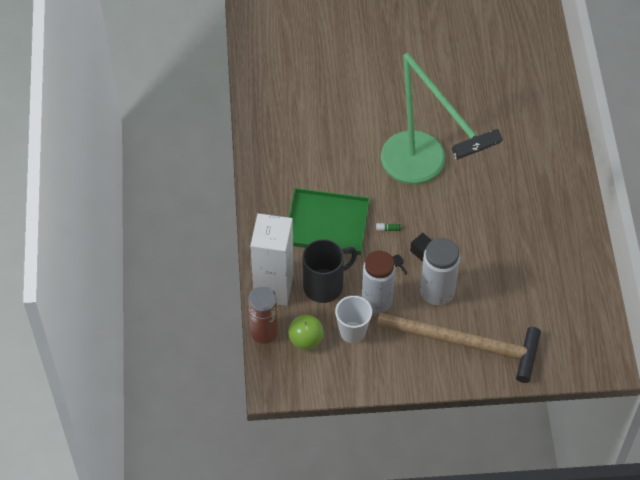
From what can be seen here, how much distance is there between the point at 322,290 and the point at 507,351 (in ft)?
1.22

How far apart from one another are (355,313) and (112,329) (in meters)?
0.95

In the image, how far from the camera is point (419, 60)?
3359 millimetres

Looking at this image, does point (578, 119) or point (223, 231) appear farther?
point (223, 231)

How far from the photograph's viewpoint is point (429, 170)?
318.0cm

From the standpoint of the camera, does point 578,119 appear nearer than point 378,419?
Yes

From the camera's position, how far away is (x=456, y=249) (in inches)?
115.04

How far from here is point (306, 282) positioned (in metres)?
3.00

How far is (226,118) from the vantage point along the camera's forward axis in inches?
173.70

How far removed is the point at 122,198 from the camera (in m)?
4.26

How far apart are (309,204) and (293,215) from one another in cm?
4.2

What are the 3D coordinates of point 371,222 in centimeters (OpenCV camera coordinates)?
(10.4, -3.5, 313.3)

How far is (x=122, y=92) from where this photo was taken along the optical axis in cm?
446.1

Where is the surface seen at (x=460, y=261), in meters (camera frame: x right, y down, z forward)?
(0.280, 0.043, 3.084)

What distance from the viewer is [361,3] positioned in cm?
344.6

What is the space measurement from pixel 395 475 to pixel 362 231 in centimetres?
92.9

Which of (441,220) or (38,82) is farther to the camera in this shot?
(441,220)
